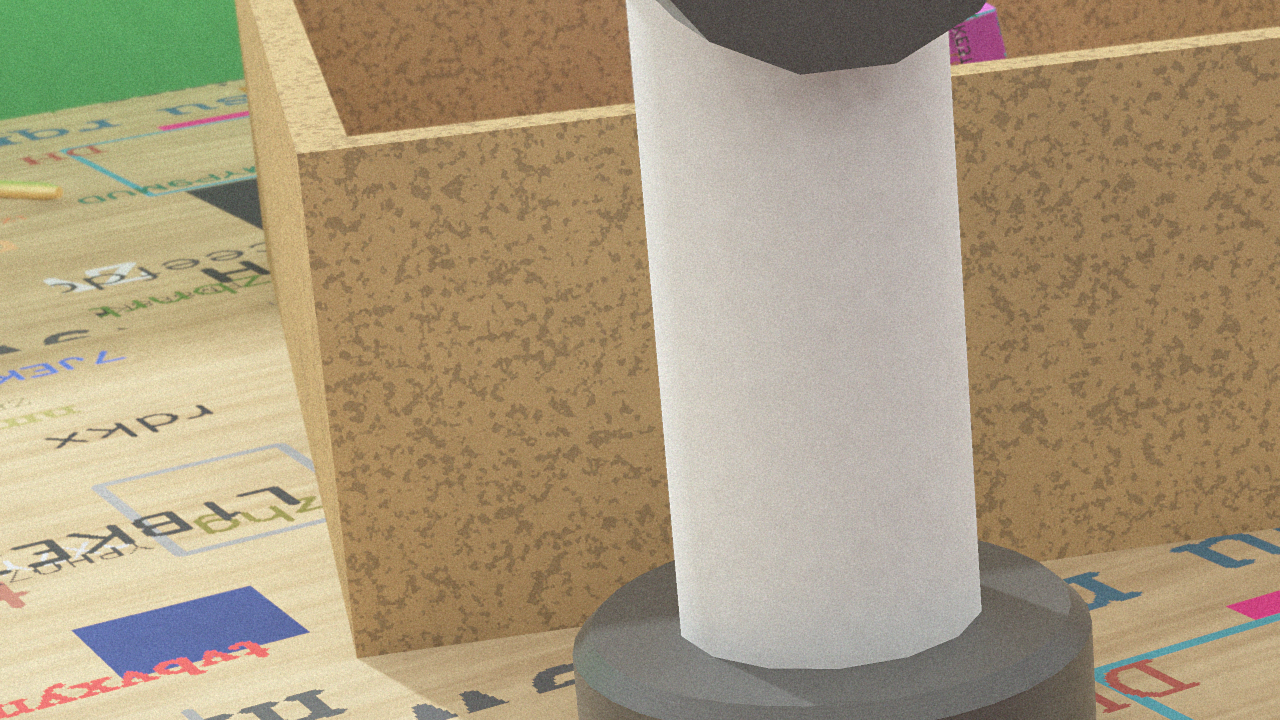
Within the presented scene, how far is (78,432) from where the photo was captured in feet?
2.963

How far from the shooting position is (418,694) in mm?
685

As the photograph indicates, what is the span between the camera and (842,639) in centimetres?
58.6

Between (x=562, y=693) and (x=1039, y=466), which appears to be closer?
(x=562, y=693)

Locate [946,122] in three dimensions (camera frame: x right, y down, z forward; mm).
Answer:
(58, -45, 578)

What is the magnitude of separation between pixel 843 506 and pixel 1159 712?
105 millimetres

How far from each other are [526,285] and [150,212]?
0.512m

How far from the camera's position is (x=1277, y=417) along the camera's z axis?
2.405ft

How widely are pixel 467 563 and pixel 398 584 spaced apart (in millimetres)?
17

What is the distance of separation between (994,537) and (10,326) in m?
0.425

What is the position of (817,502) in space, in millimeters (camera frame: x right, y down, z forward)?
(34, 27, 578)

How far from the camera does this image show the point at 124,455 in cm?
87.7

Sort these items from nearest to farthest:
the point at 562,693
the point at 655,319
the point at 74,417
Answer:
the point at 655,319 → the point at 562,693 → the point at 74,417

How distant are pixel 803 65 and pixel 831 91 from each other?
17 mm

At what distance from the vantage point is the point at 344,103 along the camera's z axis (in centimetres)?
106.7

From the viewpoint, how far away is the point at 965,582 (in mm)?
600

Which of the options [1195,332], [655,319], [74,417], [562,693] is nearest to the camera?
[655,319]

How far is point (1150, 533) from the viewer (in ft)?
2.413

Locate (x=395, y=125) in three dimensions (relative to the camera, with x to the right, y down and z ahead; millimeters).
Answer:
(-86, -82, 1073)

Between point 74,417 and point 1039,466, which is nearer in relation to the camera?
point 1039,466

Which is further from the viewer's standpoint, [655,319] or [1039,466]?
[1039,466]

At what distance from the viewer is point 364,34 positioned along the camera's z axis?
106.2 centimetres

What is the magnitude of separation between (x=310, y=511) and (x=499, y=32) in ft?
0.987
